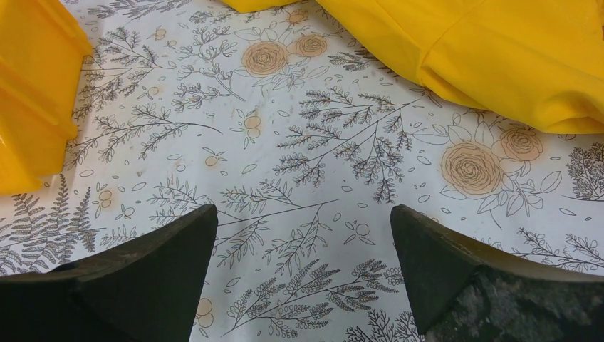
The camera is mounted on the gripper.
- How far is the fingertip position from the orange bin at (45, 45)?
- About 23.1 centimetres
